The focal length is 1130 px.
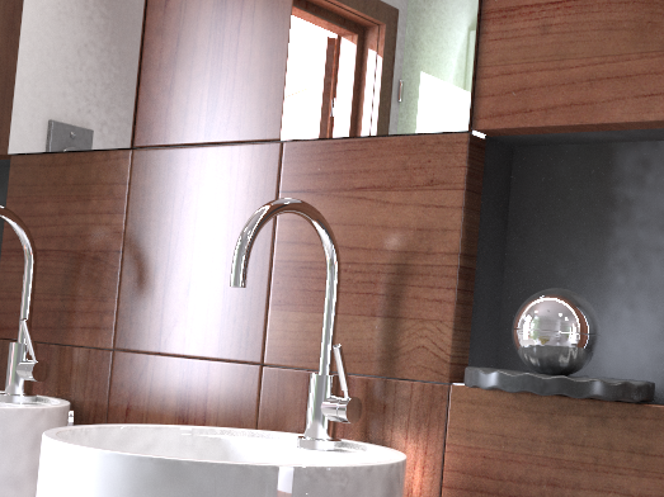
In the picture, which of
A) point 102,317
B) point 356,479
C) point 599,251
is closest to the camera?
point 356,479

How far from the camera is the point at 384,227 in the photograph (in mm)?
1480

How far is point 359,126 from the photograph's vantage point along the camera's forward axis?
1.52 m

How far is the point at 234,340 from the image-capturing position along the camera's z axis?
1.63 metres

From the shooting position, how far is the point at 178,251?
5.66 feet

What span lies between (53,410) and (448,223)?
67cm

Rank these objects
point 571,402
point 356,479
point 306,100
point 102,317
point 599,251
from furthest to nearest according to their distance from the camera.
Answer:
point 102,317 > point 306,100 > point 599,251 > point 571,402 > point 356,479

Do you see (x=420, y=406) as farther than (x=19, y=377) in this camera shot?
No

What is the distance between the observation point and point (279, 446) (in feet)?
4.74

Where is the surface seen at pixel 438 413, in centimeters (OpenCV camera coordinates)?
(13, 21, 139)

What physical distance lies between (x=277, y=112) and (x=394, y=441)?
0.51 m

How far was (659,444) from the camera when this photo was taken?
47.3 inches

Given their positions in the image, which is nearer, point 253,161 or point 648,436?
point 648,436

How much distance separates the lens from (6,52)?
2.06 metres

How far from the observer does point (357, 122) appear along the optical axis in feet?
5.00

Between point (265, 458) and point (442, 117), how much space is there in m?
0.49

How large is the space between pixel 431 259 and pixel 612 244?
0.23 metres

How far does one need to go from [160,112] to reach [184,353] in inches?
15.0

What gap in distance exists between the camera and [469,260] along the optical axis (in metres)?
1.42

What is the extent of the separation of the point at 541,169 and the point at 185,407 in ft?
2.06

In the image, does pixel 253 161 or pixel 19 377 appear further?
pixel 19 377

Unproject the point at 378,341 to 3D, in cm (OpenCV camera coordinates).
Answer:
(6, 12, 146)

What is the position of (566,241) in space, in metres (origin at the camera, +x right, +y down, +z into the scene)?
(0.30, -0.01, 1.43)
